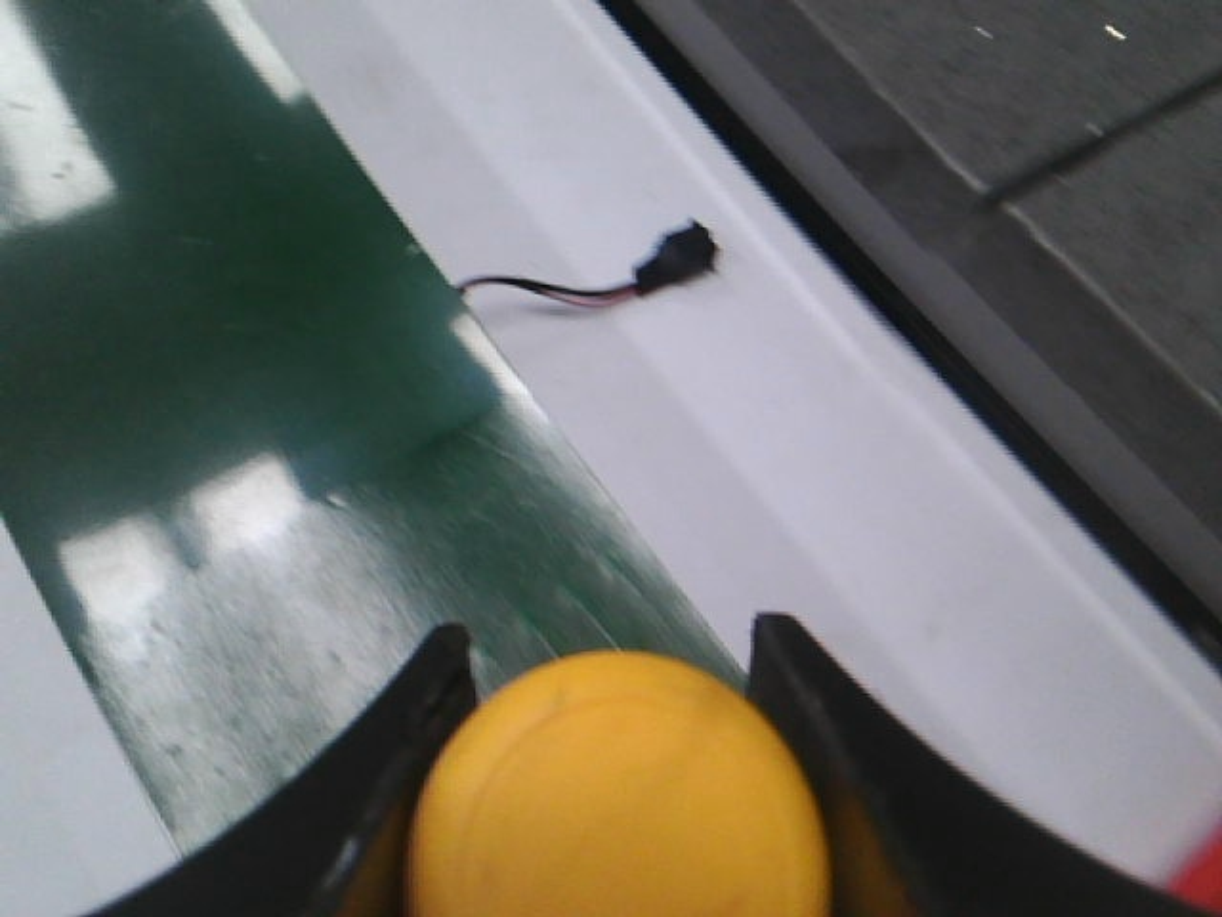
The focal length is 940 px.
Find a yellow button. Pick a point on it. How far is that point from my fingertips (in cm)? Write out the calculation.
Where the fingertips would meet: at (629, 695), depth ≈ 11.7 cm
Yellow button: at (617, 784), depth ≈ 8.5 cm
Forward = object depth − fingertip depth = 8.5 − 11.7 = -3.2 cm
Right of the fingertips ≈ -0.2 cm
Down from the fingertips ≈ -0.1 cm
Distance = √(forward² + right² + down²) = √((-3.2)² + (-0.2)² + (-0.1)²) = 3.2 cm
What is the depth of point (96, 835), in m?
0.292
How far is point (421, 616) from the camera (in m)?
0.265
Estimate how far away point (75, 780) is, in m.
0.299
